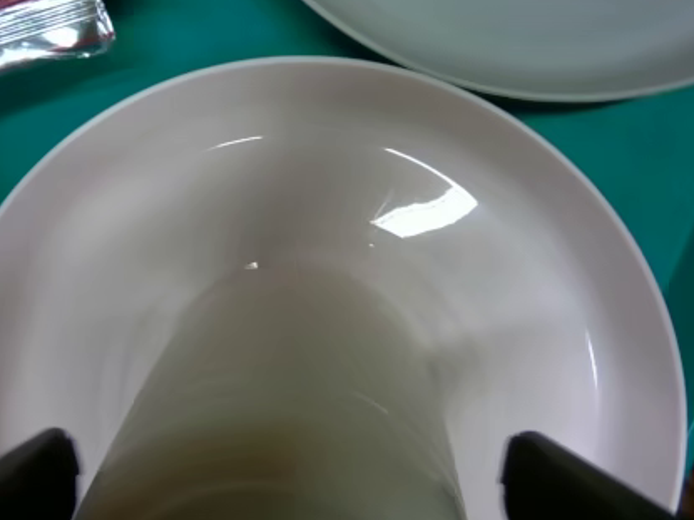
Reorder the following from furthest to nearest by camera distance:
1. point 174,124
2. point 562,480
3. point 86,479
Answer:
point 86,479 → point 174,124 → point 562,480

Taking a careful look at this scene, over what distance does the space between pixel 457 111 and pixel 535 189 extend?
0.086ft

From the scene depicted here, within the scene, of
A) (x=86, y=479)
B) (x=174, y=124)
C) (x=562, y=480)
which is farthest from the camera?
(x=86, y=479)

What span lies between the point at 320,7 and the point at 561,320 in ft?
0.315

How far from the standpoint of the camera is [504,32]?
14.2 centimetres

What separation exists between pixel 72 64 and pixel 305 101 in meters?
0.069

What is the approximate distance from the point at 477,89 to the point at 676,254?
0.244 ft

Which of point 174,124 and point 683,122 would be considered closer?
point 174,124

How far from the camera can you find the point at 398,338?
14.4 cm

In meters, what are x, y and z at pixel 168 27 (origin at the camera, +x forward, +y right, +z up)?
(0.142, -0.049, 0.063)

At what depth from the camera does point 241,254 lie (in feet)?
0.469

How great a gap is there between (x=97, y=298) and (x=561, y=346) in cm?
12.1

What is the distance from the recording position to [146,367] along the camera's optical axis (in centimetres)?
14.6

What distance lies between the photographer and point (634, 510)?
68mm

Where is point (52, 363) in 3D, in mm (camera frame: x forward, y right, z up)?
(140, -80, -28)

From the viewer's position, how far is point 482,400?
0.494 feet

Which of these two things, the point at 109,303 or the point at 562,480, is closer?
the point at 562,480

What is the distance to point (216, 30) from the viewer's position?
143mm

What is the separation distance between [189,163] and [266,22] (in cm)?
4.5

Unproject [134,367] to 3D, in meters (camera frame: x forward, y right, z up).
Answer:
(0.146, -0.059, -0.030)

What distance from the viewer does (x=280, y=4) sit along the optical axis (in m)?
0.143

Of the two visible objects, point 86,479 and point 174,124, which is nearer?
point 174,124

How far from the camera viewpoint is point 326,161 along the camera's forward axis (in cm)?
13.4
